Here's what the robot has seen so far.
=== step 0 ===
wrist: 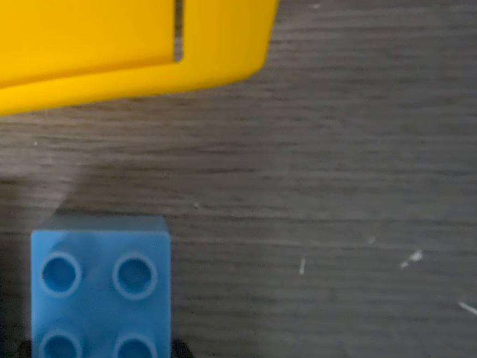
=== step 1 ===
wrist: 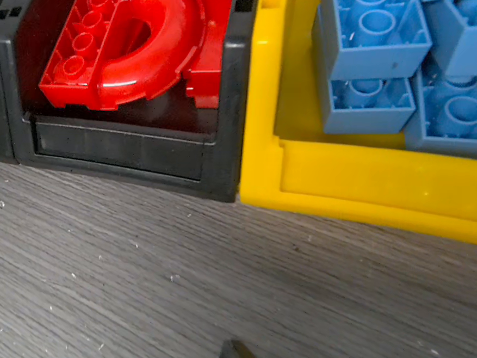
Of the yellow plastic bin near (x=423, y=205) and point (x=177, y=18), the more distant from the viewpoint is point (x=177, y=18).
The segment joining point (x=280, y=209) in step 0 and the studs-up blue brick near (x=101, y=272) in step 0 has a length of 5.0 cm.
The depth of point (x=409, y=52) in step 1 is 17.8 cm.
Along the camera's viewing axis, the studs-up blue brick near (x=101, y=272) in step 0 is 7.7 cm out.
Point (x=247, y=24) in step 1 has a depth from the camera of 14.6 cm.
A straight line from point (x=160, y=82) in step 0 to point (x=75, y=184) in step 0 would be 4.5 cm long.
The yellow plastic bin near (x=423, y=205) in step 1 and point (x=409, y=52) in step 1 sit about 5.8 cm from each other.
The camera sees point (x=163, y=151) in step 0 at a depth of 9.9 cm.
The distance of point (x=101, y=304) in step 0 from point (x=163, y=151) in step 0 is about 4.0 cm.
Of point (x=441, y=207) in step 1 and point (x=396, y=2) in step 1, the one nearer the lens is point (x=441, y=207) in step 1.
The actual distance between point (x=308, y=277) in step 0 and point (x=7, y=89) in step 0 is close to 8.7 cm.
